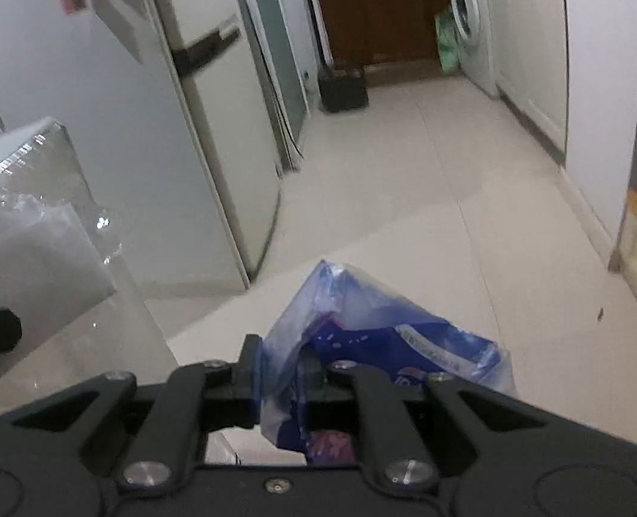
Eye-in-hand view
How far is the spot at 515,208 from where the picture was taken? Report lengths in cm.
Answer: 140.3 centimetres
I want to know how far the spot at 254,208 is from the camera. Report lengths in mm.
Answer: 1389 millimetres
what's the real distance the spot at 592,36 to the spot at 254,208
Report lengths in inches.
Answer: 45.1 inches
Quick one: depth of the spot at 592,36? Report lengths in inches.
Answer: 36.6 inches
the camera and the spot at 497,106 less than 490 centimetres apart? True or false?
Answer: true
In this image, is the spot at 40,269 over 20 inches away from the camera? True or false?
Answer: false
